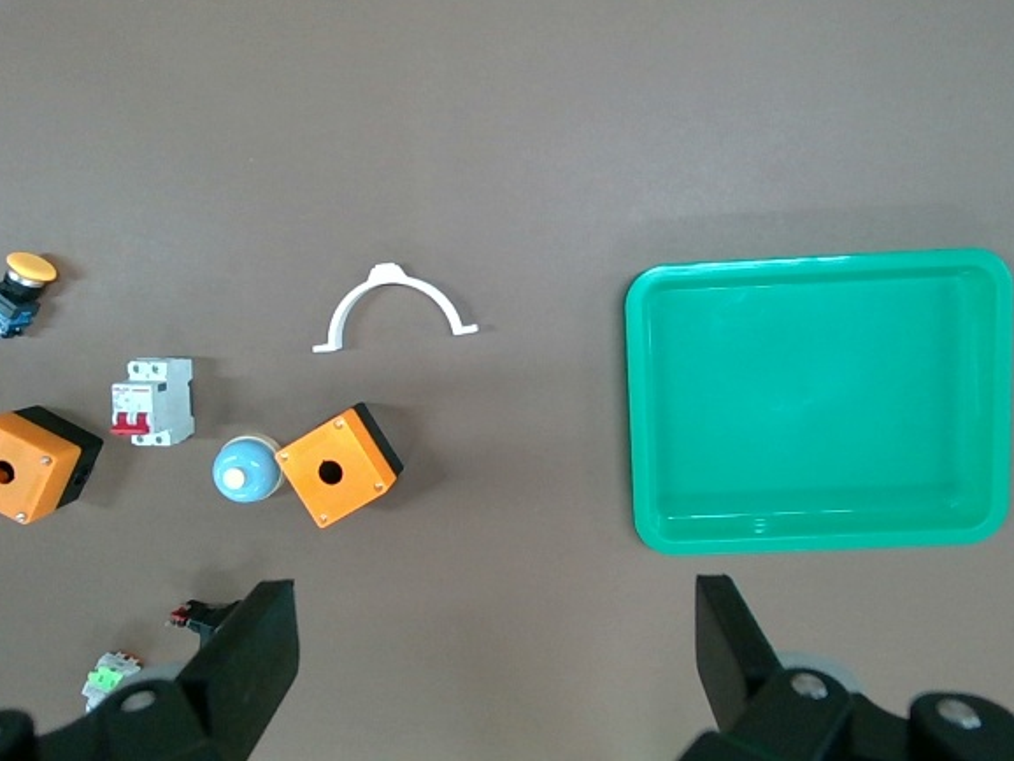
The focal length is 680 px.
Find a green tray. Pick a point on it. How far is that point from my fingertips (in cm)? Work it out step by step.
Where the fingertips would meet: pixel (496, 590), depth ~ 16.4 cm
Green tray: pixel (823, 400), depth ~ 62.3 cm
Forward = object depth - fingertip depth = 62.3 - 16.4 = 45.9 cm
Right of the fingertips ~ 27.1 cm
Down from the fingertips ~ -0.7 cm
Total distance = sqrt(forward**2 + right**2 + down**2) = sqrt(45.9**2 + 27.1**2 + (-0.7)**2) = 53.3 cm
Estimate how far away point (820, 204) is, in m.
0.602
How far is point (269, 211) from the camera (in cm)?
62.5
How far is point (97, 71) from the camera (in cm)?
61.7
